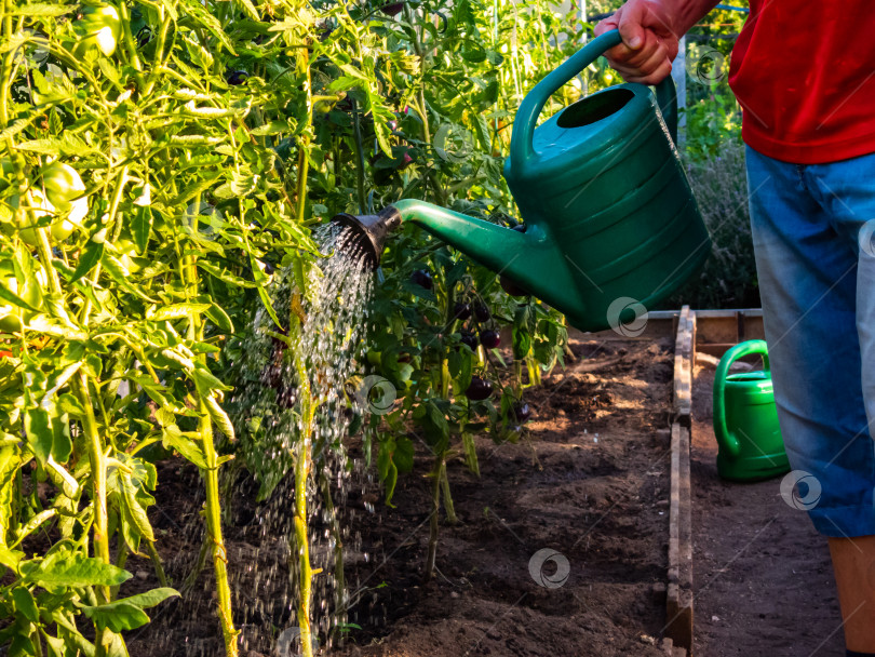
Q: Calculate the distance from the watering can handle located at column 567, row 75 to the small watering can spout located at column 481, row 246. Reply in plain English.
A: Straight-line distance, the watering can handle located at column 567, row 75 to the small watering can spout located at column 481, row 246: 1.0 feet.
Q: Calculate the distance from the green leaf located at column 76, row 572 to the green tomato located at column 56, row 201. Reply in plain English.
A: Straight-line distance, the green leaf located at column 76, row 572 to the green tomato located at column 56, row 201: 1.4 feet.
Q: Calculate the distance from the point at column 826, row 437 to the point at column 799, row 258. Reply in plain English.
A: Straight-line distance, the point at column 826, row 437 to the point at column 799, row 258: 1.0 feet.
Q: Calculate the distance from the point at column 493, row 238 to the point at column 780, row 215. Reply in plain English.
A: Straight-line distance, the point at column 493, row 238 to the point at column 780, row 215: 1.5 feet.
Q: Can you tell if the green leaf located at column 76, row 572 is closer to the camera than the point at column 826, row 437? Return a boolean.
A: true
Q: Tell me how far into the scene the green tomato located at column 56, row 201 sits, measured from the camera. Reply in plain English.
A: The estimated depth of the green tomato located at column 56, row 201 from the camera is 5.4 feet.
Q: Where along the depth axis is the small watering can spout located at column 481, row 246, counting from the camera? Reply in plain English.
A: The small watering can spout located at column 481, row 246 is at a depth of 7.3 feet.
